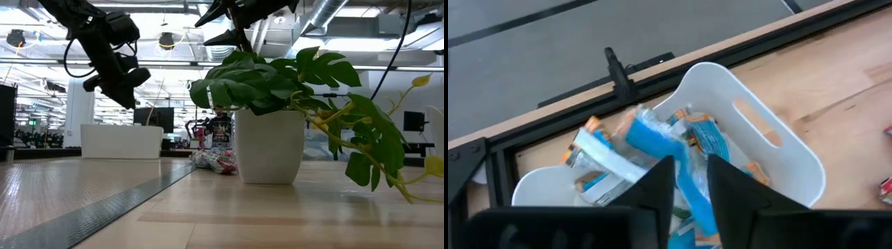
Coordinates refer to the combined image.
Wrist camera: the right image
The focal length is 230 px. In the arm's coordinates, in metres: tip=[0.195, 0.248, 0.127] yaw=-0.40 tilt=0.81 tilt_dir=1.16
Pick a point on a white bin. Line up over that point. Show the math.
White bin: at (774, 148)
Where the gripper would land: (682, 202)
Gap right in the image ≈ 0.080 m
Gap up in the image ≈ 0.038 m
Image right, in the arm's axes = (cos(yaw), sin(yaw)) = (cos(-0.40), sin(-0.40)) = (0.921, -0.389)
Image up, in the arm's axes = (-sin(yaw), cos(yaw)) = (0.389, 0.921)
Move = gap right · image right + gap up · image up = 0.080 · (0.921, -0.389) + 0.038 · (0.389, 0.921) = (0.088, 0.004) m
Goal = tip + move = (0.195, 0.248) + (0.088, 0.004) = (0.283, 0.252) m
Distance to move = √(0.088² + 0.004²) = 0.088 m
Already lined up (within 0.02 m)? 0.088 ≥ 0.02, so no
